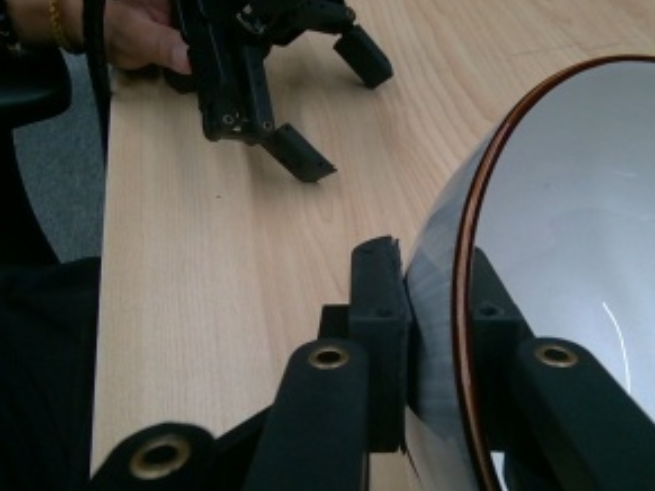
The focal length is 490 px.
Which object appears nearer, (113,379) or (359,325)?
(359,325)

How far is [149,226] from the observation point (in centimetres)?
29.2

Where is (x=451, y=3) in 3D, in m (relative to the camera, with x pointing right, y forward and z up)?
(0.104, 0.398, 0.202)

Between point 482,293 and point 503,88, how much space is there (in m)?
0.30

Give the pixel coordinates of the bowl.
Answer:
(644,230)

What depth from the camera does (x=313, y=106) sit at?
0.34 meters

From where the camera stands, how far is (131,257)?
0.28 metres

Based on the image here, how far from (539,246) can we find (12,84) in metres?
0.36

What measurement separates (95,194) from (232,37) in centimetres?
89.7

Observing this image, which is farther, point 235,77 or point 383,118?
point 383,118

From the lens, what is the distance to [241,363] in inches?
9.54

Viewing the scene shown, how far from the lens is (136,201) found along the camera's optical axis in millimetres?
303

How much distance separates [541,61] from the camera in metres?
0.35

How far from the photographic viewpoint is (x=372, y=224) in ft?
0.92

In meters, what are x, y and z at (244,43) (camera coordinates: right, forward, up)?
(-0.044, 0.265, 0.108)

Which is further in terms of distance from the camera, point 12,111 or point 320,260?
point 12,111

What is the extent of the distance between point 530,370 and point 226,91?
0.23 metres

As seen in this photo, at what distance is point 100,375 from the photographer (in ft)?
0.80
